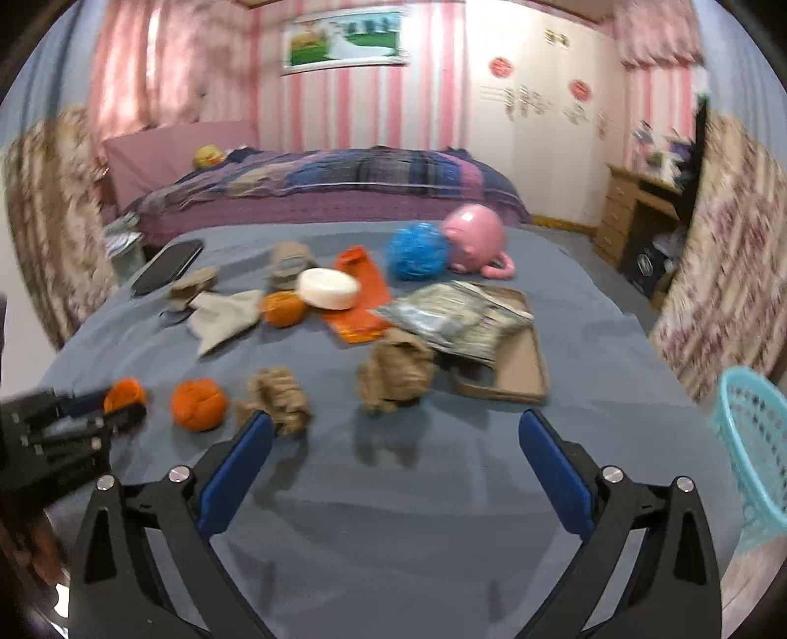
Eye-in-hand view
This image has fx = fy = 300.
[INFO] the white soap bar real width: 0.059 meters
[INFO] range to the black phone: 0.369 meters
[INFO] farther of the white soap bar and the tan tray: the white soap bar
